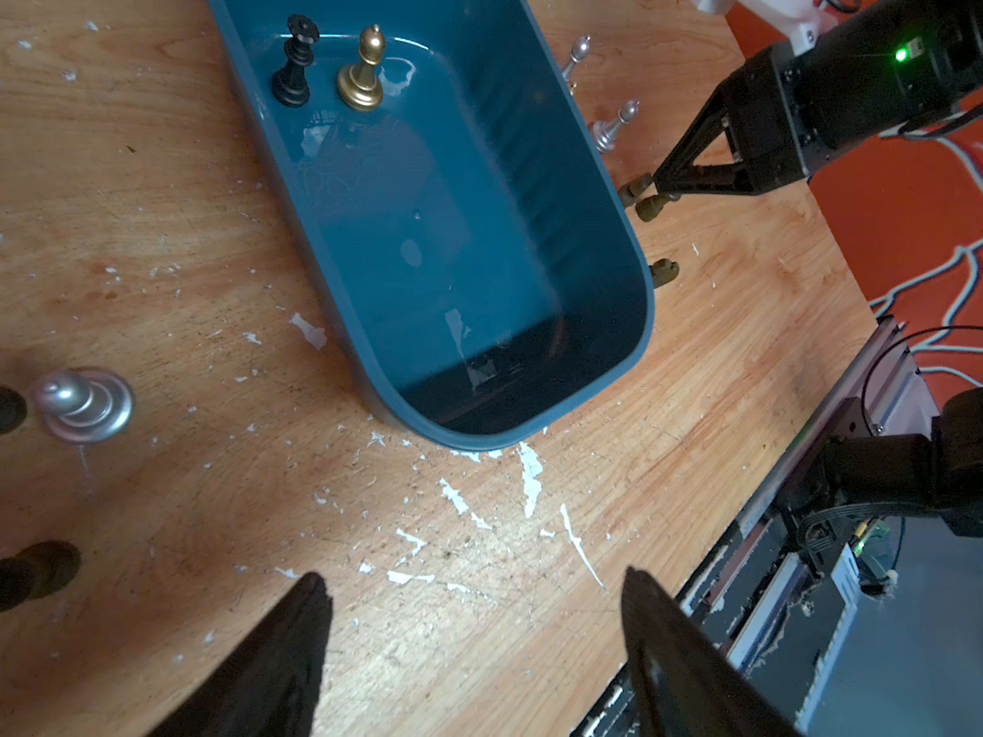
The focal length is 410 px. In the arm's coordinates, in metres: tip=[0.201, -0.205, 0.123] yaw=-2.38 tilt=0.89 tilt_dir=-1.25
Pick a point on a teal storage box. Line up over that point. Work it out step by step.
Teal storage box: at (448, 255)
Going straight down, the gripper lands at: (360, 546)
Offset right in the image: about 0.038 m
Offset up in the image: about 0.146 m
Image right, in the arm's axes = (cos(yaw), sin(yaw)) = (cos(-2.38), sin(-2.38)) = (-0.724, -0.690)
Image up, in the arm's axes = (-sin(yaw), cos(yaw)) = (0.690, -0.724)
Move = offset right * image right + offset up * image up = 0.038 * (-0.724, -0.690) + 0.146 * (0.690, -0.724) = (0.073, -0.132) m
Goal = tip + move = (0.201, -0.205) + (0.073, -0.132) = (0.274, -0.337) m
Distance to move = sqrt(0.073^2 + (-0.132)^2) = 0.151 m
Already lined up (within 0.02 m)? 0.151 >= 0.02, so no
